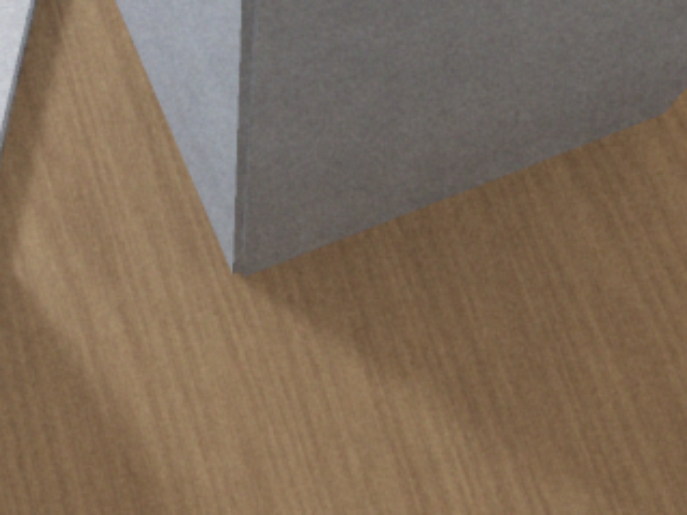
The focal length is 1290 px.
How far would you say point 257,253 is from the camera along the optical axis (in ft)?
2.043

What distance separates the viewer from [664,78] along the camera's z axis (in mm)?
637

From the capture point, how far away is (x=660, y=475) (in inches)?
25.39

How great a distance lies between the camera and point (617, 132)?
0.694 meters
